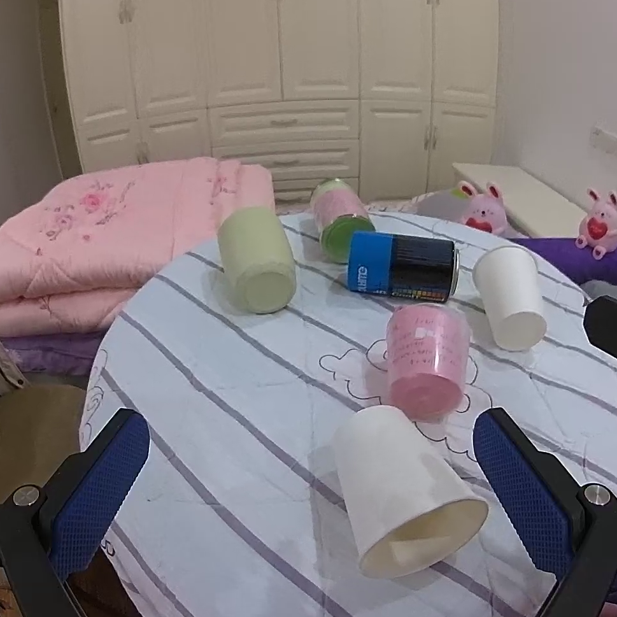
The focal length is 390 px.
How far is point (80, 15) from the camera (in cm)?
141.1
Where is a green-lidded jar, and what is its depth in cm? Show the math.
Pixel: (339, 216)
Opposite edges: (318, 230), (364, 208)
Apparent size = sqrt((364 - 318)**2 + (230 - 208)**2) = 51 px
True size ~ 6.0 cm
Depth = focal length * true size / apparent size = 390 * 6.0 / 51 = 45.9 cm
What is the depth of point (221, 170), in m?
1.462
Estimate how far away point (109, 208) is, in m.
1.096
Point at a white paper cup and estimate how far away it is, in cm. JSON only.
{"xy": [405, 493], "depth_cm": 16.0}
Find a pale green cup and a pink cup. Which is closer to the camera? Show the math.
Pale green cup: at (256, 262), depth ~ 36.4 cm
Pink cup: at (427, 360), depth ~ 25.4 cm
Compare the depths: 25.4 < 36.4
Answer: pink cup
